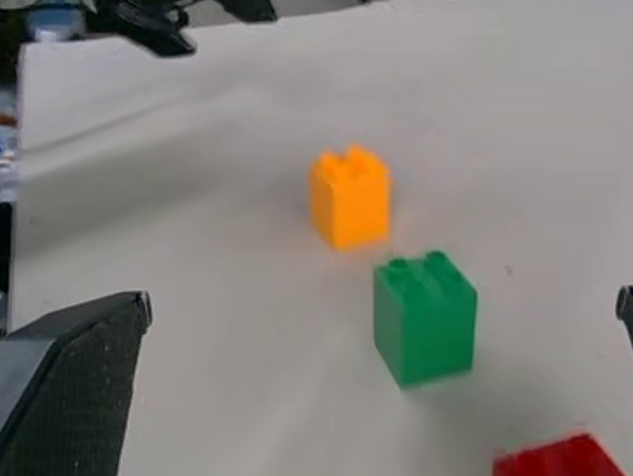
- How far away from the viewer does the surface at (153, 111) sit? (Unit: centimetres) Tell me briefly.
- From where the picture was taken, the surface at (153, 111) is about 56.5 cm away.
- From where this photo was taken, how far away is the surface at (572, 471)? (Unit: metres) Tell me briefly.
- The surface at (572, 471) is at a depth of 0.172 m.
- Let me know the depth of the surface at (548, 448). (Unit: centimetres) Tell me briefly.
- In this image, the depth of the surface at (548, 448) is roughly 17.7 cm.
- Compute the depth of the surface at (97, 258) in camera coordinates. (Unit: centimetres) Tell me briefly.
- The distance from the camera to the surface at (97, 258) is 37.1 cm.
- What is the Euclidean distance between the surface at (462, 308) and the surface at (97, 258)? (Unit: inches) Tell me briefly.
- The surface at (462, 308) and the surface at (97, 258) sit about 8.3 in from each other.
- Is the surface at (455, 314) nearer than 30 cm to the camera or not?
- yes
